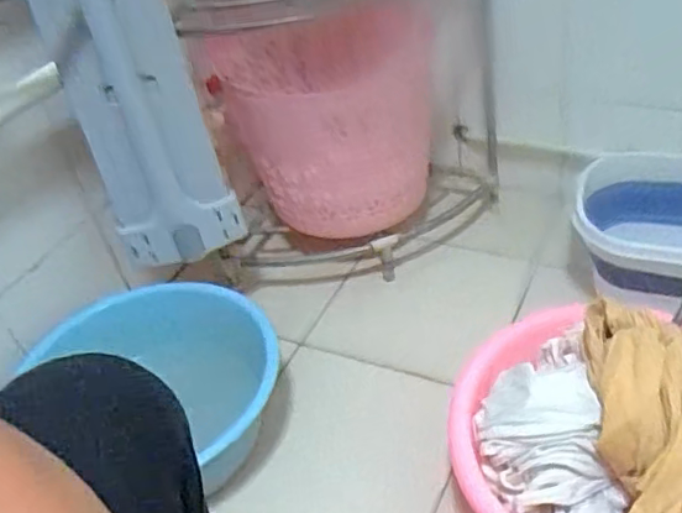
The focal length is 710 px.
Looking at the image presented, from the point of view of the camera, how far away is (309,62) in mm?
1239

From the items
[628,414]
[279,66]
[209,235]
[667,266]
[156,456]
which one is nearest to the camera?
[156,456]

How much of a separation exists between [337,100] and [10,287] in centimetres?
52.0

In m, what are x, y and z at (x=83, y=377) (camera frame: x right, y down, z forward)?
(-0.149, 0.071, 0.428)

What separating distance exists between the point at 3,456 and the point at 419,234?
3.156 ft

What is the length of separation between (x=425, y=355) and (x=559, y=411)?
35.1 cm

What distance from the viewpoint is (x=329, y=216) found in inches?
45.56

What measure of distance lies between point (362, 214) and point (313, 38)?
0.311 m

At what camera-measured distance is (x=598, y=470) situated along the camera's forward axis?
0.737 meters

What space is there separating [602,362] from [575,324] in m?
0.156

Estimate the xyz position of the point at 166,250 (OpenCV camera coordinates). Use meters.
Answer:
(-0.250, -0.008, 1.052)

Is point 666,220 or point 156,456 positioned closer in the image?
point 156,456

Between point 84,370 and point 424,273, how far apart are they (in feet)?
2.662

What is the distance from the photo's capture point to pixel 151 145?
1.046 metres

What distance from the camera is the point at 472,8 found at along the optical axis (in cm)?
116.9

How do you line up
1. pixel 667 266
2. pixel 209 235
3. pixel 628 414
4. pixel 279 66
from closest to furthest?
pixel 628 414 → pixel 667 266 → pixel 209 235 → pixel 279 66

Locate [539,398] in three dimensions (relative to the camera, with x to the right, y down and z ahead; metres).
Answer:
(0.215, 0.154, 0.756)

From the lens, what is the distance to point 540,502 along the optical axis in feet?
2.390

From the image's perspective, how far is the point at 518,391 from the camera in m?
0.782

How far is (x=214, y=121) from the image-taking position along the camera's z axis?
1248mm

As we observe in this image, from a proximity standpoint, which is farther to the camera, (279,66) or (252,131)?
(279,66)

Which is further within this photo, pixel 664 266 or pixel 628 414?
pixel 664 266

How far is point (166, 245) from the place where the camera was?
1044 millimetres
